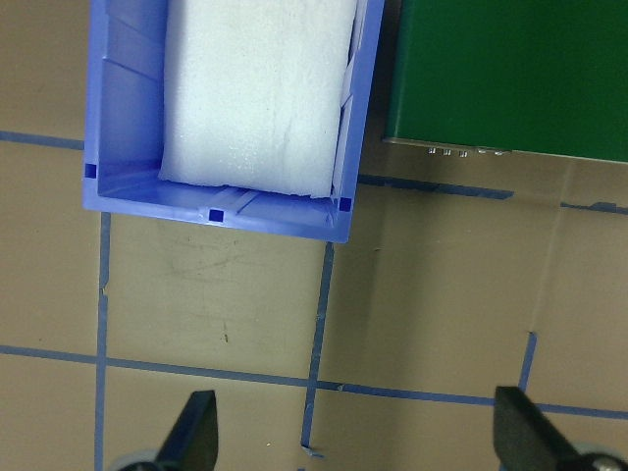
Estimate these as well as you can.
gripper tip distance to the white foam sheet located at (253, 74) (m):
0.340
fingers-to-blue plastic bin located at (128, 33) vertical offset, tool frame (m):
up by 0.192
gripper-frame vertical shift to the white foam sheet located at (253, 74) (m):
up by 0.180
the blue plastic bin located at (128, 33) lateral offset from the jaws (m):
left by 0.156
